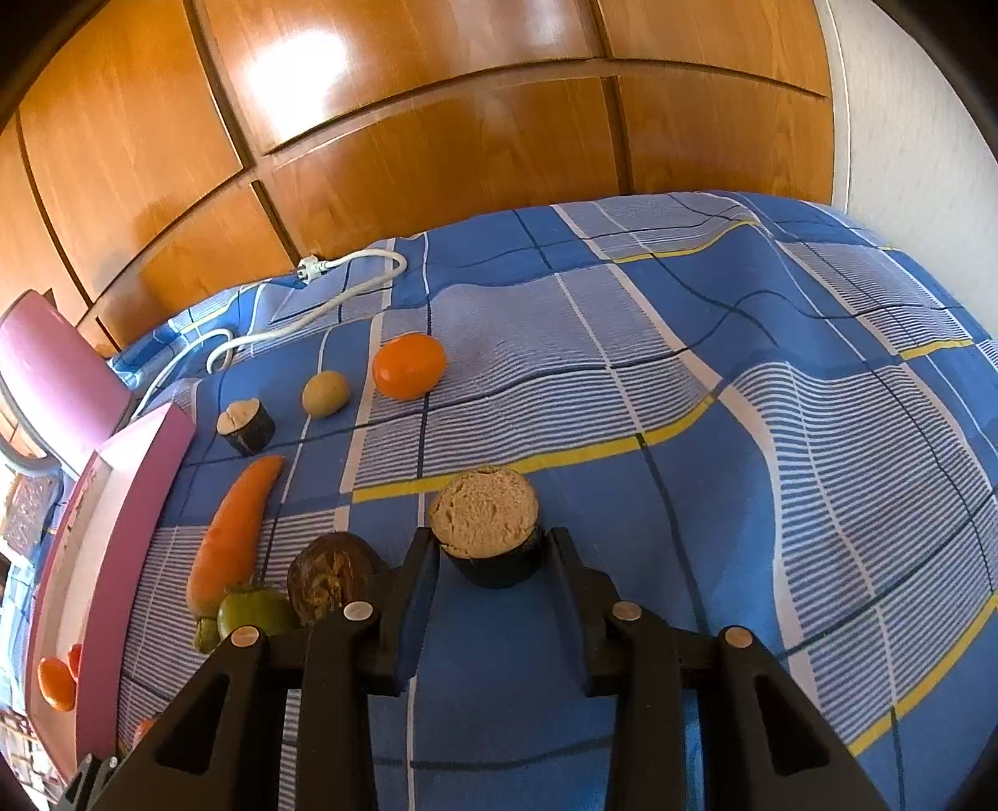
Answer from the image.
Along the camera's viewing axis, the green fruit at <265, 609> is 10.6 cm out.
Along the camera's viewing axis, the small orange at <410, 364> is 18.4 cm out.
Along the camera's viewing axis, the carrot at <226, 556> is 13.1 cm out.
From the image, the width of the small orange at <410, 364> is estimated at 3.8 cm.
